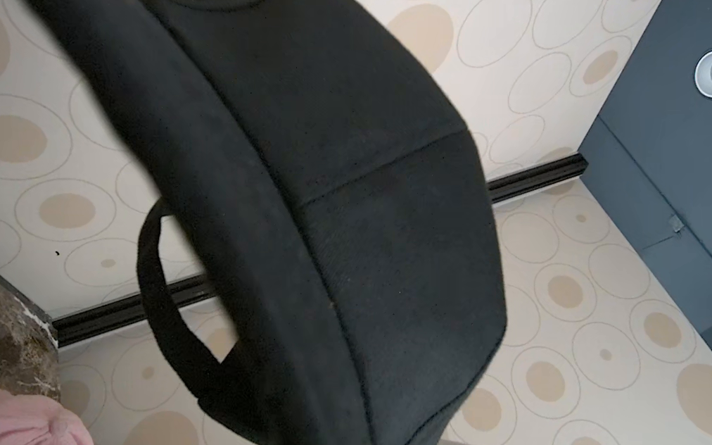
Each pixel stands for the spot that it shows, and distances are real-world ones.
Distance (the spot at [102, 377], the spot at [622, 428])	77.0 centimeters
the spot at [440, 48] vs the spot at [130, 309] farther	the spot at [130, 309]
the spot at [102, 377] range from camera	70.6 centimeters
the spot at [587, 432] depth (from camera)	66.2 centimeters
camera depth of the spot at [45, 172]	53.5 centimeters
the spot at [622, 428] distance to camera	66.5 centimeters
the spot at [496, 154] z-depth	82.1 centimeters
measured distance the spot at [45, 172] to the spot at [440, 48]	47.8 centimeters
